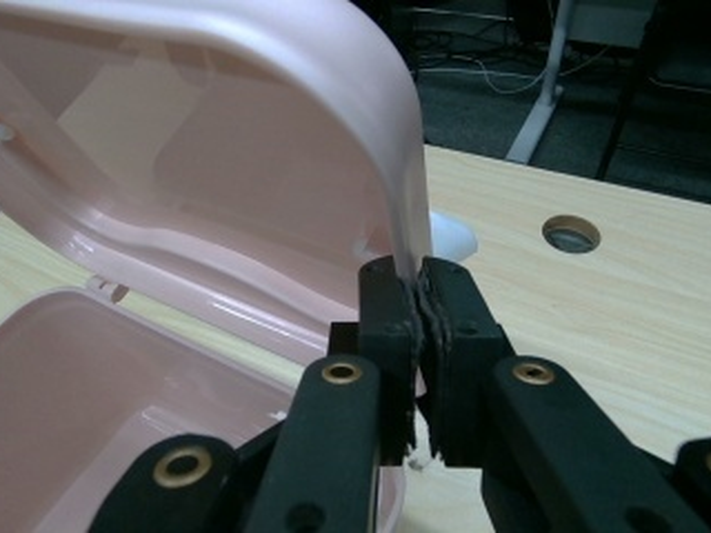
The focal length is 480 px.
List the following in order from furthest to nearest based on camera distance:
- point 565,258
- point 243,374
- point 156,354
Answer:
point 565,258 > point 156,354 > point 243,374

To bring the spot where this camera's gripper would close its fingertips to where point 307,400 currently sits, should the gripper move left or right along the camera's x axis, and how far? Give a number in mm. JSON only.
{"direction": "left", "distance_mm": 18}

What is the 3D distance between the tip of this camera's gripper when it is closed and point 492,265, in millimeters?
311

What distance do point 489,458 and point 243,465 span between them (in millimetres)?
39

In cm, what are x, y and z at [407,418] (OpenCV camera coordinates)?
(0.9, 2.5, 8.0)

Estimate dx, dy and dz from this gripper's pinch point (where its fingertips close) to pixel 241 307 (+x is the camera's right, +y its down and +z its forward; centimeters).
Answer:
(-6.4, 1.1, 11.2)

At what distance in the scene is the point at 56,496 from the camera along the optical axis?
299mm

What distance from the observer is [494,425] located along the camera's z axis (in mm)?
74

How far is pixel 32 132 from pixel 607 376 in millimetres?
359

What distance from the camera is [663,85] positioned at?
3.249ft

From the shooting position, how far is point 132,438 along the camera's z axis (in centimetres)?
32.7

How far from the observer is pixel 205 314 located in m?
0.227

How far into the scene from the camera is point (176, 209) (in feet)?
0.712

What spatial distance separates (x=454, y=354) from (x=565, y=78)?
201.7cm

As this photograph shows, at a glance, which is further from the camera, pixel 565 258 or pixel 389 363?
pixel 565 258

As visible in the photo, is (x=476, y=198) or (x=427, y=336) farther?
(x=476, y=198)

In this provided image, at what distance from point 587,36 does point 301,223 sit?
160.2 centimetres

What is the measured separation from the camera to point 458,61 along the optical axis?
197.2 cm

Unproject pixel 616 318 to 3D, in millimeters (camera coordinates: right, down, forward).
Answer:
(197, 39, 357)

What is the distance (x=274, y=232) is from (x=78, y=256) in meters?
0.115

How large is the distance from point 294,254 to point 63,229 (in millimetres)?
123

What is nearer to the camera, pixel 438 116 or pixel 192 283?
pixel 192 283

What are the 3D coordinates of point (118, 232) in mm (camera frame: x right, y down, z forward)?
(-115, -17, 236)

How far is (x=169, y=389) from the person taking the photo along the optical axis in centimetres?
31.1

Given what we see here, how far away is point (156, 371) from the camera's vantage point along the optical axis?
0.289 metres

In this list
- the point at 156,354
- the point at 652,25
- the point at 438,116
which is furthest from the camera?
the point at 438,116

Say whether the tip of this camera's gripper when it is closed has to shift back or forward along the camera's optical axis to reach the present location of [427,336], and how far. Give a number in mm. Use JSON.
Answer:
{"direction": "back", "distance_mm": 24}
